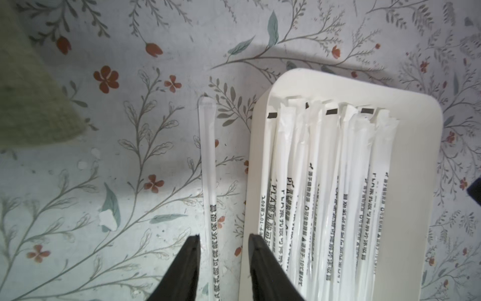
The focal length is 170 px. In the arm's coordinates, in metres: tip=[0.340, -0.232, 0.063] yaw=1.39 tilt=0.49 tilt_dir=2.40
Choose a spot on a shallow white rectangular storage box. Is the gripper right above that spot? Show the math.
Shallow white rectangular storage box: pixel (414, 108)
Where the gripper would land: (214, 211)
Gap right in the picture ≈ 0.190 m
Gap up in the picture ≈ 0.083 m
Picture right, in the arm's axes = (cos(yaw), sin(yaw)) = (cos(1.39), sin(1.39)) = (0.180, 0.984)
Picture up, in the arm's axes = (-sin(yaw), cos(yaw)) = (-0.984, 0.180)
Move = gap right * picture right + gap up * picture up = 0.190 * (0.180, 0.984) + 0.083 * (-0.984, 0.180) = (-0.047, 0.202) m
New position = tip + move = (0.340, -0.232) + (-0.047, 0.202) = (0.293, -0.030) m
Distance to move = sqrt((-0.047)^2 + 0.202^2) = 0.207 m
Lined up (within 0.02 m)? 0.207 >= 0.02, so no
